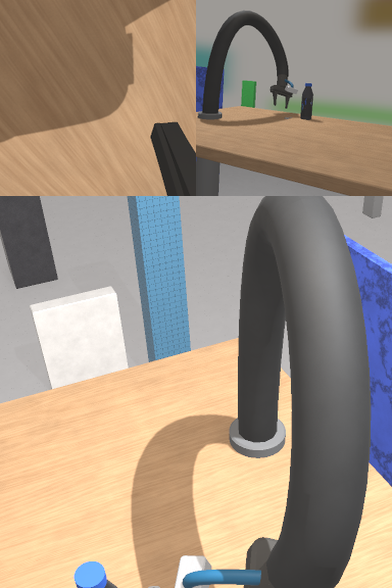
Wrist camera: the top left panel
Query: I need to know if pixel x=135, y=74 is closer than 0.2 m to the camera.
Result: Yes
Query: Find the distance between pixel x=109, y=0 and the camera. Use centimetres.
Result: Somewhere near 11.1 cm.
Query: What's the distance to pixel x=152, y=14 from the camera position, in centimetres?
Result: Depth: 12.2 cm.
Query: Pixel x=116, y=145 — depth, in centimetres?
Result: The depth is 14.4 cm.
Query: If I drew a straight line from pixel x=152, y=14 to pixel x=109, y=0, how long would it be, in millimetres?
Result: It's about 25 mm.
